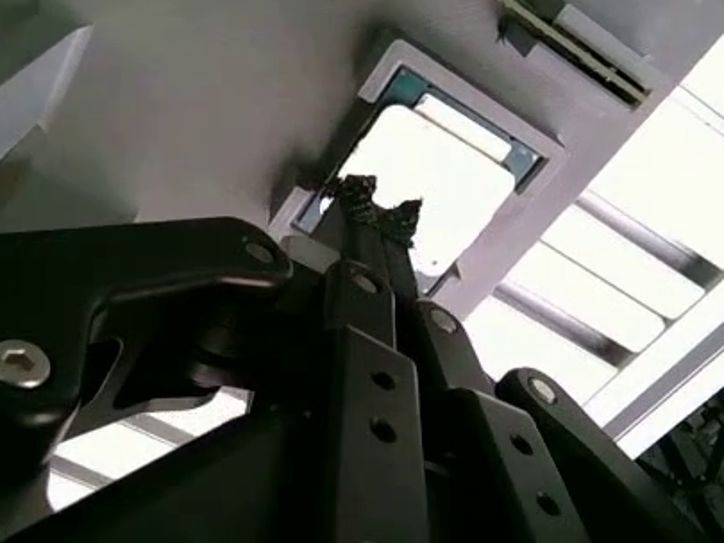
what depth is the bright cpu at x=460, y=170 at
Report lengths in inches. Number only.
7.6
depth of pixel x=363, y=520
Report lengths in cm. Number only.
6.8
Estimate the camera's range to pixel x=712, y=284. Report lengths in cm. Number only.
24.5
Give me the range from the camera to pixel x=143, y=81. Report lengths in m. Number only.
0.191
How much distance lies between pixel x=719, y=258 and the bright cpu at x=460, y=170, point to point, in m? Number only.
0.102
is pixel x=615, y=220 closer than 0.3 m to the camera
yep
